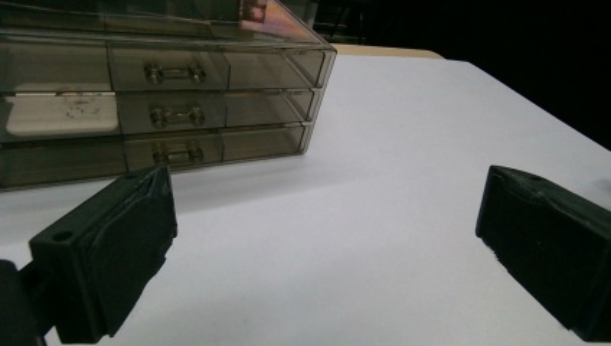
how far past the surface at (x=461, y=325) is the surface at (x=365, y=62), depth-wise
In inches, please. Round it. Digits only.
12
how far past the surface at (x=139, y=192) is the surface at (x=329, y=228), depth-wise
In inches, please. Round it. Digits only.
7
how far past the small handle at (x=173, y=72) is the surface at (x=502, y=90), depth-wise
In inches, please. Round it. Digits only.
15
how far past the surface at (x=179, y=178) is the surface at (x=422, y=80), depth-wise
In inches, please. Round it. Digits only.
11
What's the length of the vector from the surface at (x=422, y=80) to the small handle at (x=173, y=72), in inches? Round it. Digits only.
17
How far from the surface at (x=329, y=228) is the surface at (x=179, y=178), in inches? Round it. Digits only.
5
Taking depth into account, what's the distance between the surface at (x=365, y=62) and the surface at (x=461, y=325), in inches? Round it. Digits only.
16
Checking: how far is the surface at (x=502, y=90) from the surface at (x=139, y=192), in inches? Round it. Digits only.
26
